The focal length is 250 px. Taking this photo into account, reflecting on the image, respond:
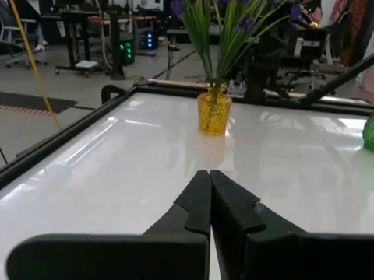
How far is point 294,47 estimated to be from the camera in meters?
0.53

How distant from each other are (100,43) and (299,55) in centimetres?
523.2

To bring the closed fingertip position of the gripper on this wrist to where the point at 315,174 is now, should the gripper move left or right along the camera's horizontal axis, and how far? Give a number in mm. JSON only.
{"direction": "right", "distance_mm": 212}

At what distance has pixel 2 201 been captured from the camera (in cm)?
34.5

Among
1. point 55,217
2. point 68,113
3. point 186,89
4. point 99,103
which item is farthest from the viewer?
point 99,103

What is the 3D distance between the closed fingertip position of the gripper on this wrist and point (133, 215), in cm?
24.8

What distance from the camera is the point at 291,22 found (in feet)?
1.73

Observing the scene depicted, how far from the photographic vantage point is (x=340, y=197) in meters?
0.38

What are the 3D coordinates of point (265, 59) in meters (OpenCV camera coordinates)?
(0.210, -0.217, 0.681)

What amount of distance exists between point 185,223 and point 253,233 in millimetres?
16

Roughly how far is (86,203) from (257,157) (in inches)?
12.04

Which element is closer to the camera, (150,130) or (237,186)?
(237,186)

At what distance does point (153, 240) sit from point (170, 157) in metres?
0.43

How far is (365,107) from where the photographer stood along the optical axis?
0.72 meters

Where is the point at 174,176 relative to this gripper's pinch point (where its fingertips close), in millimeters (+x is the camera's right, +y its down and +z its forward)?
(-30, 40, 303)

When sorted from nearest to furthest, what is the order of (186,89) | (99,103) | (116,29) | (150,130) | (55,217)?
1. (55,217)
2. (150,130)
3. (186,89)
4. (99,103)
5. (116,29)

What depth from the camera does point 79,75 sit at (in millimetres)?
4379

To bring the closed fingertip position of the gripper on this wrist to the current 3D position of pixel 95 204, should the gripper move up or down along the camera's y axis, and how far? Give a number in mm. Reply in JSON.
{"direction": "down", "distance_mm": 69}

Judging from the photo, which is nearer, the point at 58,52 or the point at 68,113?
the point at 68,113

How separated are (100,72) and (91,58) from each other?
25.39 inches

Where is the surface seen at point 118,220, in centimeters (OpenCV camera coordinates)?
(-8.8, 10.4, 32.3)

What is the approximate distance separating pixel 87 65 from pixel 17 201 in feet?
15.60

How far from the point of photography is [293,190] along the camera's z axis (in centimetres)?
39.0

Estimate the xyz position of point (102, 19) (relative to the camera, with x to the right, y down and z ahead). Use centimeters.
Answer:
(-142.2, -203.3, 422.1)

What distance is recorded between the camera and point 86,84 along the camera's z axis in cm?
394.1

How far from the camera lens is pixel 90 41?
16.466 feet

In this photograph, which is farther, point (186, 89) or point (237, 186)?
point (186, 89)
